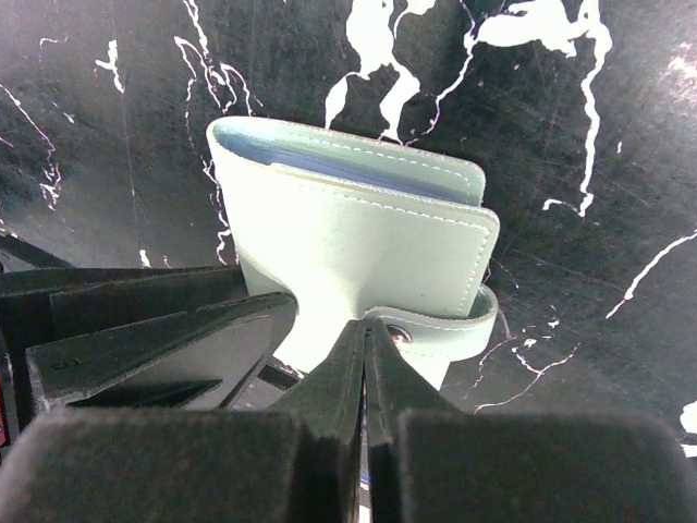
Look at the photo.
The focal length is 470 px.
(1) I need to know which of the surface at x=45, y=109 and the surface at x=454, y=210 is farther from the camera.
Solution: surface at x=45, y=109
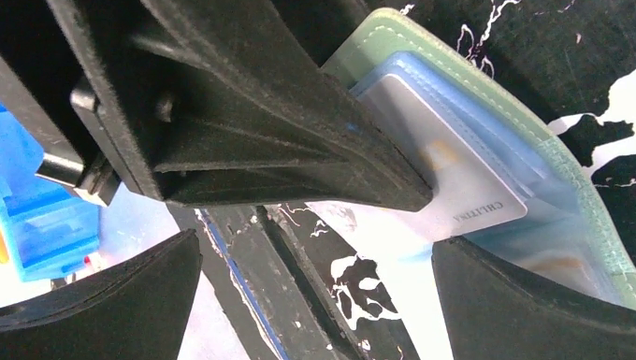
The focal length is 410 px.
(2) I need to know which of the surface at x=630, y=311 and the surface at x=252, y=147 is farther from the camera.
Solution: surface at x=252, y=147
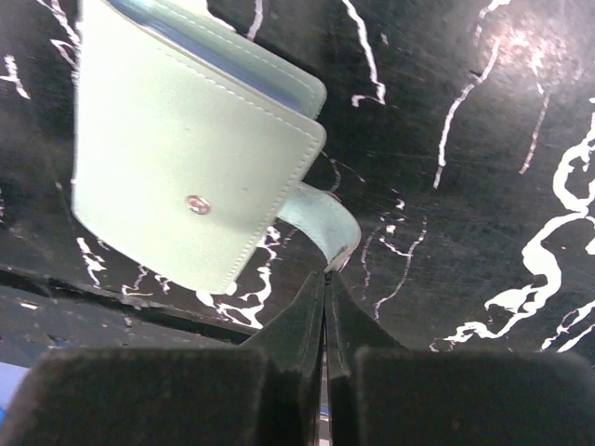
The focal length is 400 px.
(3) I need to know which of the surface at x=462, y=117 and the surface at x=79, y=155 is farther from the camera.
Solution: surface at x=79, y=155
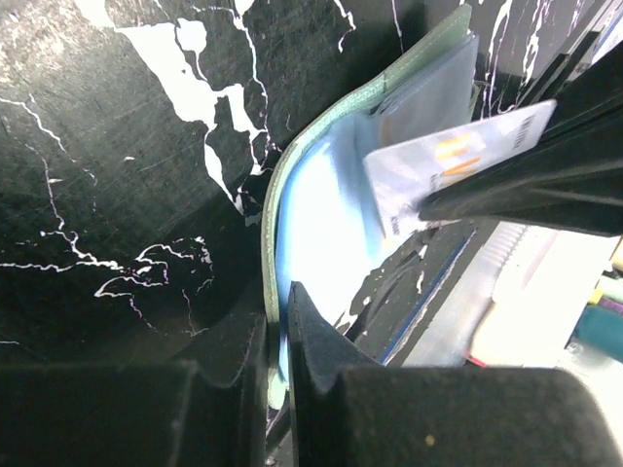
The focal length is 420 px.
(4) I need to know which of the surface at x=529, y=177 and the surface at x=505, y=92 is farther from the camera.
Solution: surface at x=505, y=92
